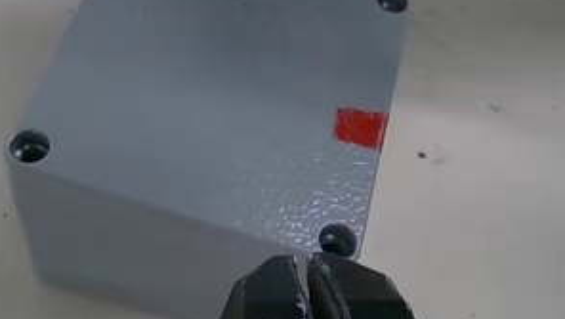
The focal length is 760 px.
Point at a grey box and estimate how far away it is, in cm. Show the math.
Position in the image: (199, 132)
Edges: (42, 81), (373, 180)
Apparent size = √((373 - 42)² + (180 - 81)²) = 345 px
True size ≈ 7.0 cm
Depth = focal length · true size / apparent size = 760 · 7.0 / 345 = 15.4 cm
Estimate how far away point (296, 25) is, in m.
0.170
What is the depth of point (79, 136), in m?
0.147
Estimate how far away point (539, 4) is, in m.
0.266
